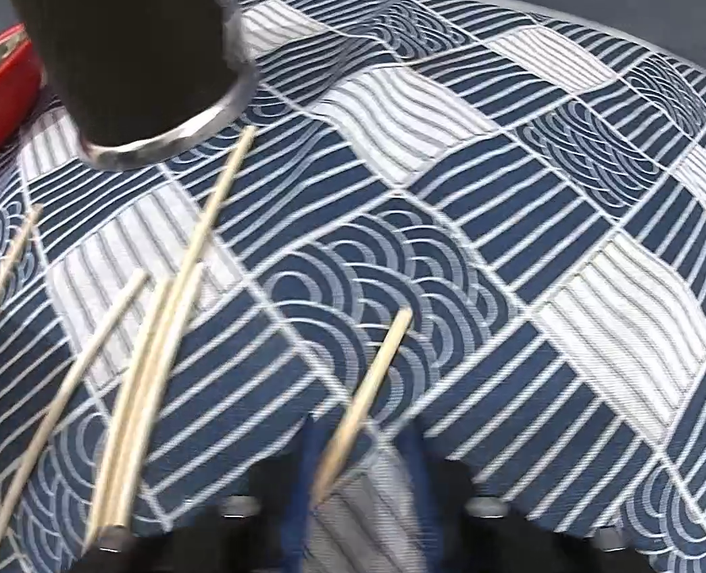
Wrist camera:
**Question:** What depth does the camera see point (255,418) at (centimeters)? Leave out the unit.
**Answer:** 13

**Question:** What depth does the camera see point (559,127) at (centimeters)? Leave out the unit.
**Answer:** 20

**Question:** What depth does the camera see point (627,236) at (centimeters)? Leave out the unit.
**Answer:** 16

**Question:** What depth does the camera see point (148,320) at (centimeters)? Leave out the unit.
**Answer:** 14

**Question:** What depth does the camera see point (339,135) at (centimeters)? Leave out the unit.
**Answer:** 19

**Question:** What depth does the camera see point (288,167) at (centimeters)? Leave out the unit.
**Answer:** 18

